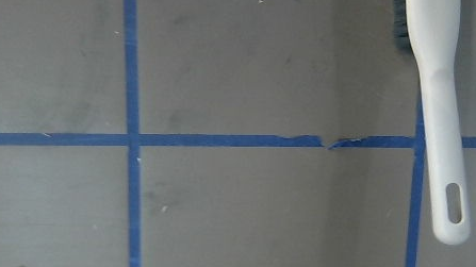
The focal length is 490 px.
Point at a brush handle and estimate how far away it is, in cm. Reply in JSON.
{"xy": [448, 190], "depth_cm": 36.0}
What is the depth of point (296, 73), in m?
0.394
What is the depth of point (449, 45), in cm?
34.7
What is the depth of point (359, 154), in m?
0.409
